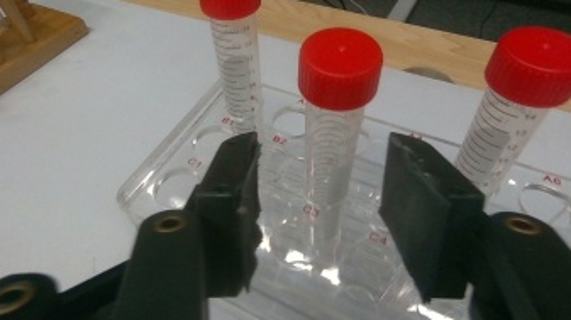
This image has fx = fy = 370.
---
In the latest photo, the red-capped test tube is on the right.
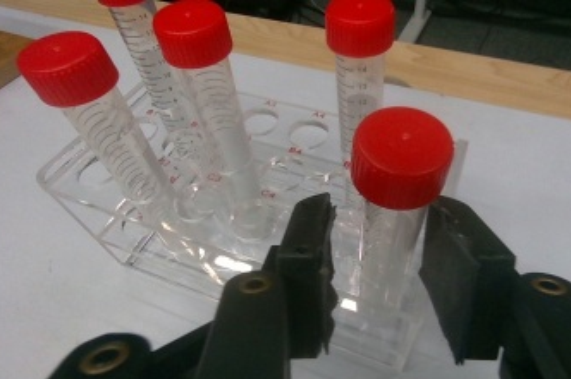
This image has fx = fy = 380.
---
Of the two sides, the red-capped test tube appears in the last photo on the right.
